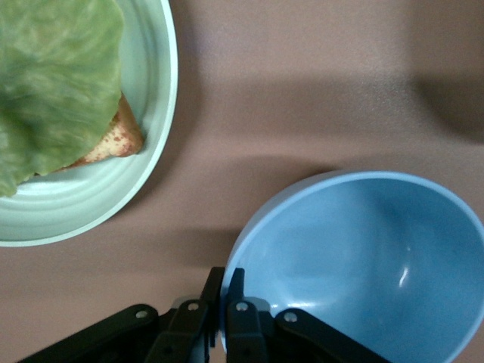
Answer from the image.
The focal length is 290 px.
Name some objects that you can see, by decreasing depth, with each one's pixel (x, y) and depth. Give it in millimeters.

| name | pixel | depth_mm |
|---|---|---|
| light green plate | [52, 208] | 177 |
| toasted bread slice | [123, 138] | 149 |
| green lettuce leaf | [60, 90] | 133 |

